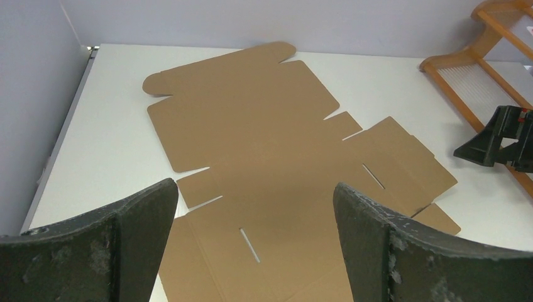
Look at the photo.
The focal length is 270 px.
The sideways correction needed to align the end effector with the cardboard near (241, 125) is 1.7 inches left.
The along-axis distance from the fingertips to the cardboard near (241, 125) works out to 11.5 inches.
